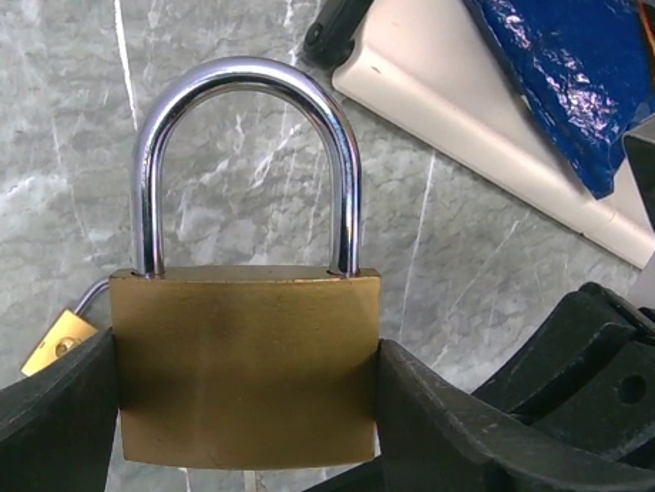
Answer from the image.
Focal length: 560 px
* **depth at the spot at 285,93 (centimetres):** 13.2
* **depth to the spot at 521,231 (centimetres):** 39.9
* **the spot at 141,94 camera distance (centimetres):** 25.8
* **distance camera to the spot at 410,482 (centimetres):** 10.5
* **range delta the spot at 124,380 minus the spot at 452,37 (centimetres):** -19.8
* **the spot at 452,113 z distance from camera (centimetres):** 32.2
